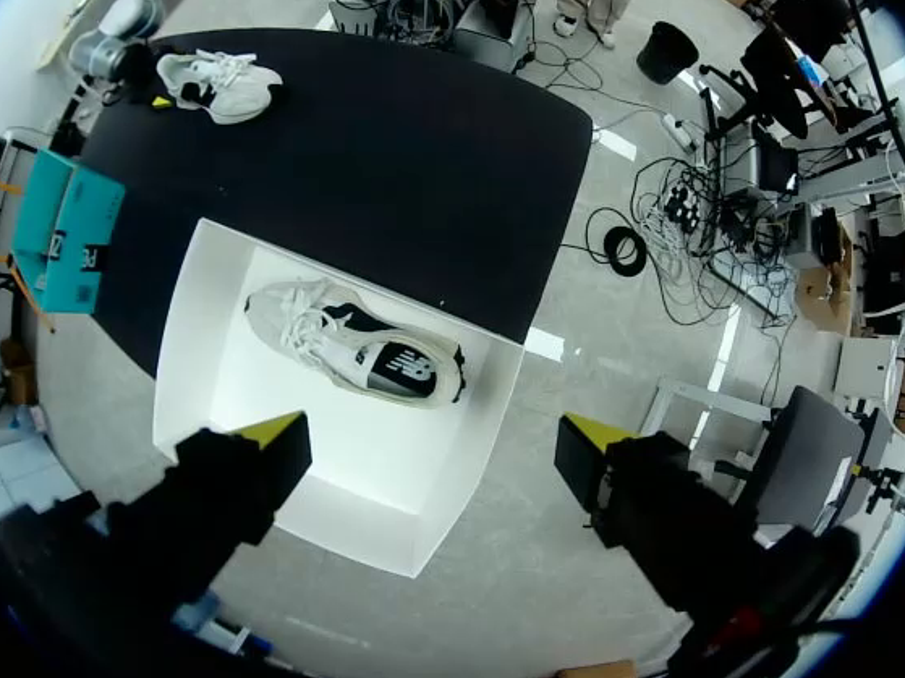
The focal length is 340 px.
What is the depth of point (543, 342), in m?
1.194
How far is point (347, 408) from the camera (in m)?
0.444
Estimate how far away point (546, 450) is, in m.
1.182
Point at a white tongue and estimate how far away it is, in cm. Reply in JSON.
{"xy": [352, 364], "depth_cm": 34.6}
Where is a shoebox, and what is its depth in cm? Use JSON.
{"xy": [392, 478], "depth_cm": 44.2}
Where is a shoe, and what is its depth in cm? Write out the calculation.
Pixel: (316, 322)
Edges: (335, 384), (371, 313)
Size in pixels = sqrt((371 - 335)**2 + (384 - 313)**2) = 80 px
Real size ~ 9.1 cm
Distance = focal length * real size / size in pixels = 340 * 9.1 / 80 = 38.7 cm
